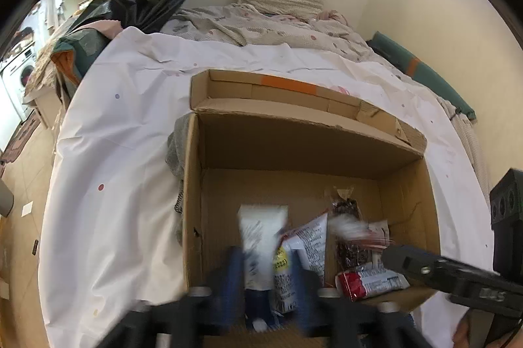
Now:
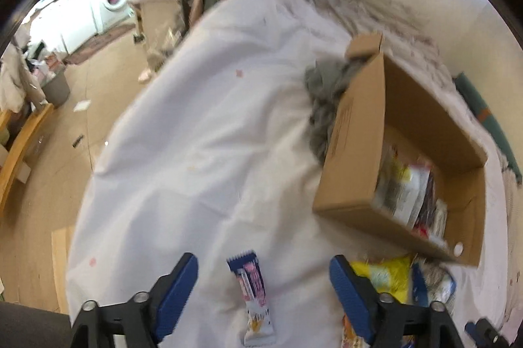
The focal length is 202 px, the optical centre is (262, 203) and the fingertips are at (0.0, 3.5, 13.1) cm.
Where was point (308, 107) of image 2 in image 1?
[175, 191]
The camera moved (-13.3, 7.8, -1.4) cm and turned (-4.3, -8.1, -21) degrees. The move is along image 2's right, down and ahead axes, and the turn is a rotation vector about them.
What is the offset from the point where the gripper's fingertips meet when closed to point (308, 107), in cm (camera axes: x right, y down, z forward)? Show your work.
In image 1: (175, 191)
Lens distortion: too large to triangulate
Depth by eye ~ 27.0 cm
Right of the camera ~ 6.8 cm
Down from the camera ~ -14.4 cm
From the fingertips = (right, down, depth) - fingertips = (6.8, -14.4, 27.0) - (0.0, 3.5, 13.1) = (6.8, -17.9, 13.9) cm
Is that point where the fingertips would close? no
